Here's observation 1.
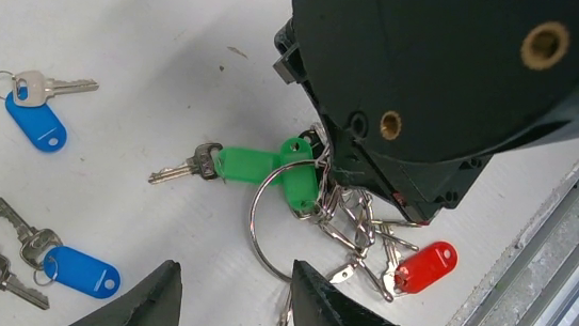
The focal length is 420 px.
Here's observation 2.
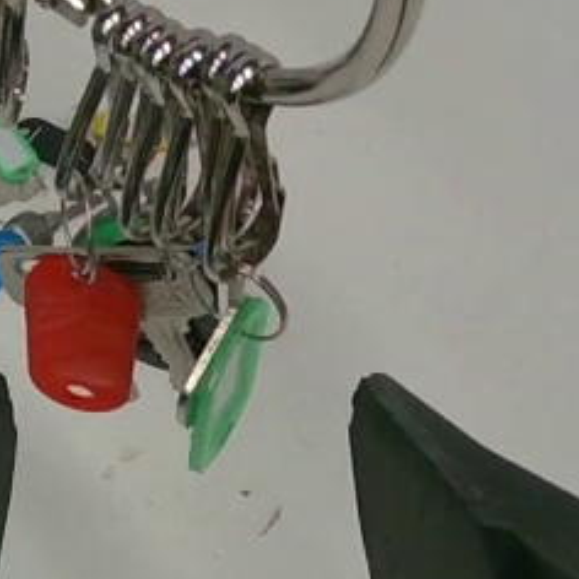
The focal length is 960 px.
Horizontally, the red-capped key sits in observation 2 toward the left.
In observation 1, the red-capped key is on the right.
